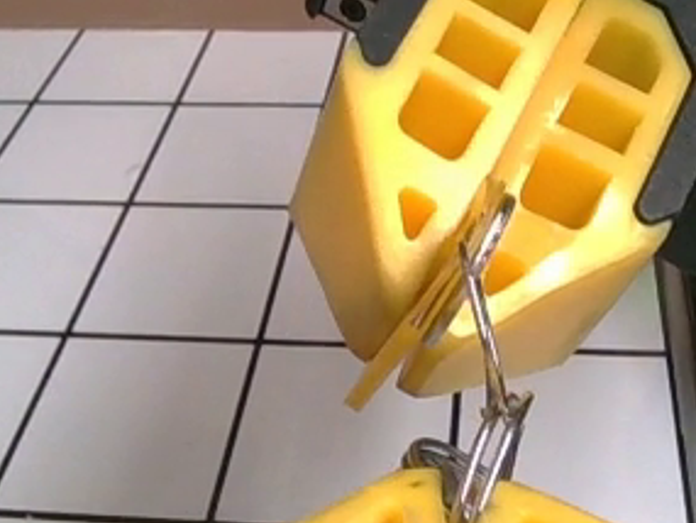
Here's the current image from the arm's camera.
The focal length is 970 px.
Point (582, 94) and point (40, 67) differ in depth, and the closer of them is point (582, 94).
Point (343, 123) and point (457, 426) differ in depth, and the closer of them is point (343, 123).
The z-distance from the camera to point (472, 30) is 134 mm.
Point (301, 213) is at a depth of 143 mm.
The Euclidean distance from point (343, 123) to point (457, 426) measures 328 mm.
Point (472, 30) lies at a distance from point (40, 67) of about 617 mm.
